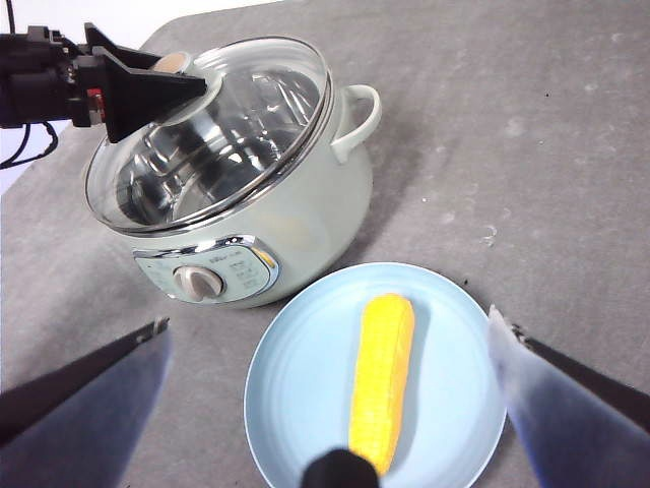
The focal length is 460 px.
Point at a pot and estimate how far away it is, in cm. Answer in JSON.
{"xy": [238, 195], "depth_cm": 33.6}
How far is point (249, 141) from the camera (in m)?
0.508
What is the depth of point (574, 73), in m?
0.489
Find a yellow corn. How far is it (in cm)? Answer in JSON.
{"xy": [389, 319], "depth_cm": 34.6}
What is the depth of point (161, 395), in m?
0.423
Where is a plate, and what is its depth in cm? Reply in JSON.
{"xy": [301, 373], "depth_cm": 38.2}
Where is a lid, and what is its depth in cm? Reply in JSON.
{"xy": [181, 170], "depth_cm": 49.2}
